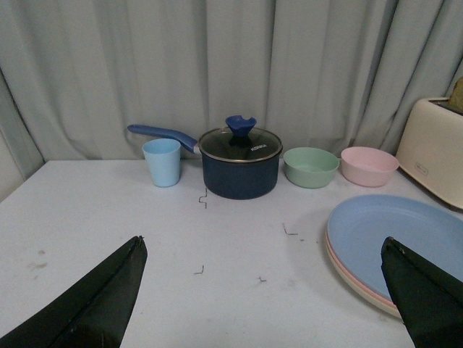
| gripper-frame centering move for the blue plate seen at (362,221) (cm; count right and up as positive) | [21.6, -24.1] |
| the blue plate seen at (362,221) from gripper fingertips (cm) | 44.9 |
